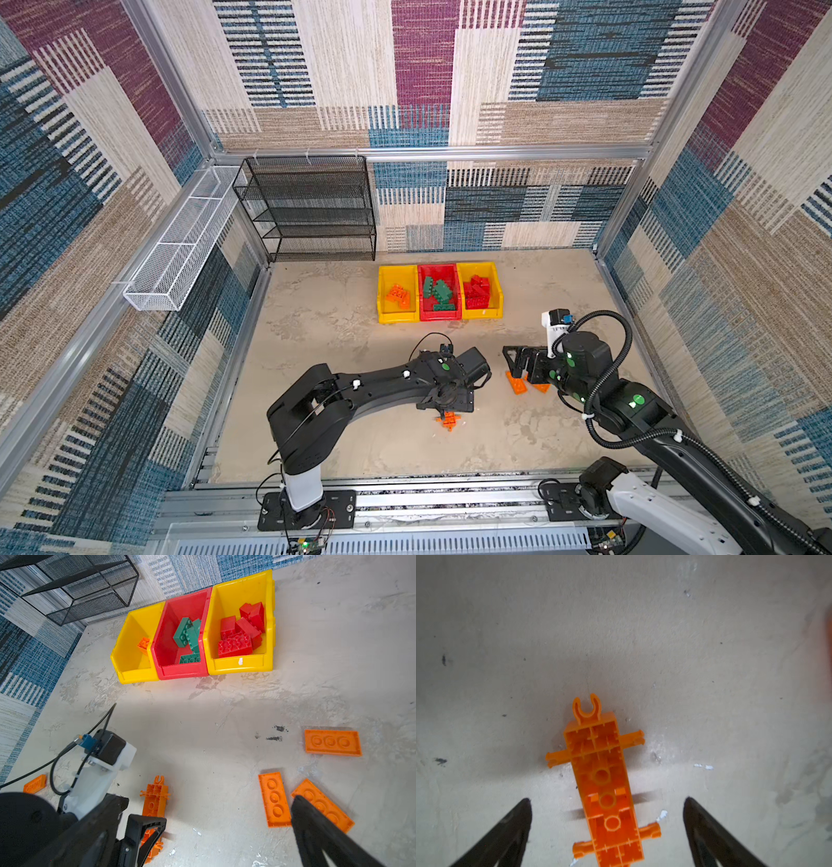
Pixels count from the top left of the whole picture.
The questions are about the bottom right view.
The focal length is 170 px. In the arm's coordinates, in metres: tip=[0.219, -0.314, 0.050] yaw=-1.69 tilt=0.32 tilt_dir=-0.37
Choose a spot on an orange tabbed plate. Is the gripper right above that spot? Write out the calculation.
Orange tabbed plate: at (602, 785)
Going straight down, the gripper lands at: (603, 788)
Gap right in the picture ≈ 0.000 m
Gap up in the picture ≈ 0.003 m
Picture right, in the arm's axes = (cos(yaw), sin(yaw)) = (cos(-1.69), sin(-1.69)) = (-0.119, -0.993)
Picture up, in the arm's axes = (-sin(yaw), cos(yaw)) = (0.993, -0.119)
Move = gap right × picture right + gap up × picture up = 0.000 × (-0.119, -0.993) + 0.003 × (0.993, -0.119) = (0.003, 0.000) m
Goal = tip + move = (0.219, -0.314) + (0.003, 0.000) = (0.222, -0.314) m
Length of the move = √(0.003² + 0.000²) = 0.003 m
Lined up (within 0.02 m)? 0.003 < 0.02, so yes
